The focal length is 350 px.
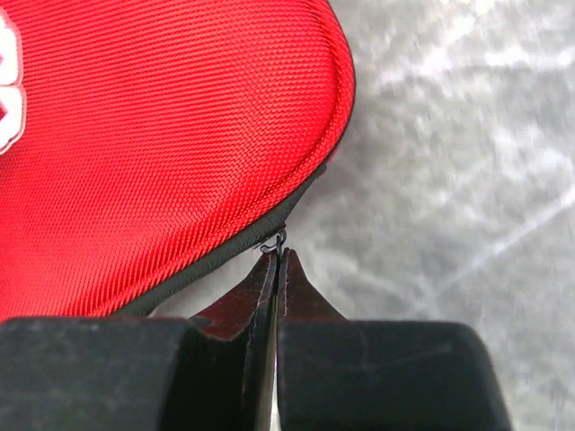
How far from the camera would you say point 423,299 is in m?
0.20

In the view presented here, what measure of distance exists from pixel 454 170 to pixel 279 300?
0.467ft

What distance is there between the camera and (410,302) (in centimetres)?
20.2

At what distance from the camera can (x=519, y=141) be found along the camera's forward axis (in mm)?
186

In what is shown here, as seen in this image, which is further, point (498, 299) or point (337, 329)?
point (498, 299)

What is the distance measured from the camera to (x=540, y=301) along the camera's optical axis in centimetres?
19.2

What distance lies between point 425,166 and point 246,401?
0.541 ft

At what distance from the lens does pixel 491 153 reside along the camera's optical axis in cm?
18.8

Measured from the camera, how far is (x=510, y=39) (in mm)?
182

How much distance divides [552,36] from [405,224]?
121mm

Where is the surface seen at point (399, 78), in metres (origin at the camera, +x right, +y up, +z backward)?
(0.057, 0.074, -0.192)

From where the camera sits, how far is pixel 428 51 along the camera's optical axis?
0.619ft

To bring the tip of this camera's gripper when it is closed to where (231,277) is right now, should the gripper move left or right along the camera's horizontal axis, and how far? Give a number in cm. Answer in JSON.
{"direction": "left", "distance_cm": 3.4}

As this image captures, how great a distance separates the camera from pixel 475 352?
0.104 feet

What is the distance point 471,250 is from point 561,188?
56 millimetres

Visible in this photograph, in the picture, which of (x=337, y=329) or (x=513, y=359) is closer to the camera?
(x=337, y=329)

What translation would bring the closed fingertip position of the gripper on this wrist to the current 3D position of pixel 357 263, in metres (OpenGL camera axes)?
(0.041, -0.010, -0.055)

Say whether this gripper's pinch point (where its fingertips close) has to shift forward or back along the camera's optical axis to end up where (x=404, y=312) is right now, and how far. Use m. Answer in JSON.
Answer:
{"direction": "forward", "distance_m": 0.054}

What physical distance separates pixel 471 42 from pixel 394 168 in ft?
0.25

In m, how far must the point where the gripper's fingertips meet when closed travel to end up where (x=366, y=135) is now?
0.09

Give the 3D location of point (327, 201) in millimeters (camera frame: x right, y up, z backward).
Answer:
(19, 7, -204)

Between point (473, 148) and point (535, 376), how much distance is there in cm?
13.2

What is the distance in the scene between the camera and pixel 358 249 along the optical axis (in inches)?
8.02

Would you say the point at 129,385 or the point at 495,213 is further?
the point at 495,213

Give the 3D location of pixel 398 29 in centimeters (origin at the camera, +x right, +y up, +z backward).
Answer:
(5.6, 10.0, -19.0)
